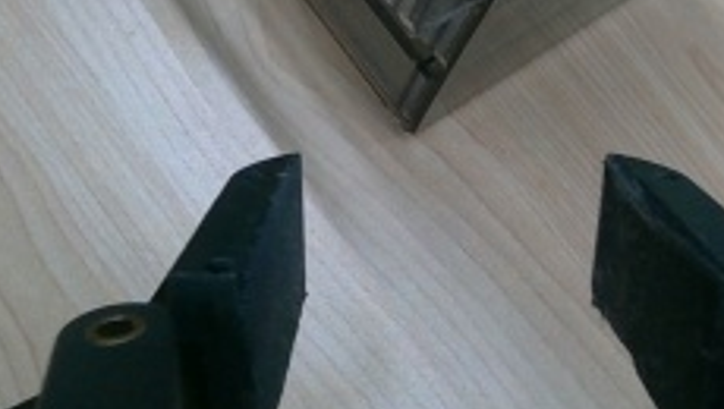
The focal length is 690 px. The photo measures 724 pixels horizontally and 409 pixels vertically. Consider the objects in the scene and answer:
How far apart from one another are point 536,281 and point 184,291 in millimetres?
151

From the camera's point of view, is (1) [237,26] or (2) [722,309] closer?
(2) [722,309]

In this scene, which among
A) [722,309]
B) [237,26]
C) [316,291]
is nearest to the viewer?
[722,309]

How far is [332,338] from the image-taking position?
0.19m

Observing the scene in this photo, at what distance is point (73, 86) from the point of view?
20.1cm

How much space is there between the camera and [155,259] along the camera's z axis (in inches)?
7.50

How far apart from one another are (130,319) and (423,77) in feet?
0.42

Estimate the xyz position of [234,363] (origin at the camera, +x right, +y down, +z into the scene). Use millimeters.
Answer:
(-14, 17, 75)

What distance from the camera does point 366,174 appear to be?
0.681 ft

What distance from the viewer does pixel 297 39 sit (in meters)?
0.22

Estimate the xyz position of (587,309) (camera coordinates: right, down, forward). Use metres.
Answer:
(0.068, 0.032, 0.205)

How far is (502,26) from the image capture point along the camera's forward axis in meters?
0.17

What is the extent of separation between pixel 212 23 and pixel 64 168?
0.06 m

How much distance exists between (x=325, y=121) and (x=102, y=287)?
0.08 metres

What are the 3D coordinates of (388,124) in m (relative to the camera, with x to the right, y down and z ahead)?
(0.009, -0.025, 0.214)

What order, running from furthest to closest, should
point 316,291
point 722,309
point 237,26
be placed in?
point 237,26 → point 316,291 → point 722,309

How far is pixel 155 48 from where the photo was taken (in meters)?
0.21

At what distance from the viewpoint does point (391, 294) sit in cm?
19.8

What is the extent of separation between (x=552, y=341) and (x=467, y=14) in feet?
0.34

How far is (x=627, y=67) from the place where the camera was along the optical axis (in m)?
0.23

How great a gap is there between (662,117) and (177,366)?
0.686 feet

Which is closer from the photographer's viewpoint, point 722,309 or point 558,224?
point 722,309
